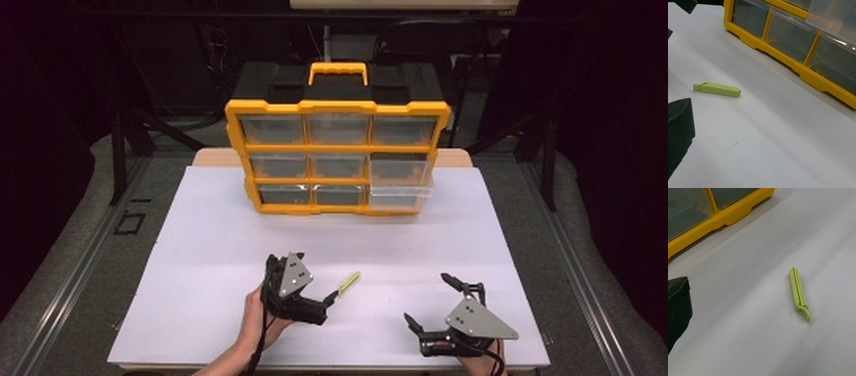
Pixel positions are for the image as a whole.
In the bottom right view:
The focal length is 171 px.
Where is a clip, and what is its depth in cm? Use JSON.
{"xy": [799, 294], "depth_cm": 17.9}
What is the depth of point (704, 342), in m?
0.169
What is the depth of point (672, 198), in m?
0.221
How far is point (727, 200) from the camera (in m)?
0.282
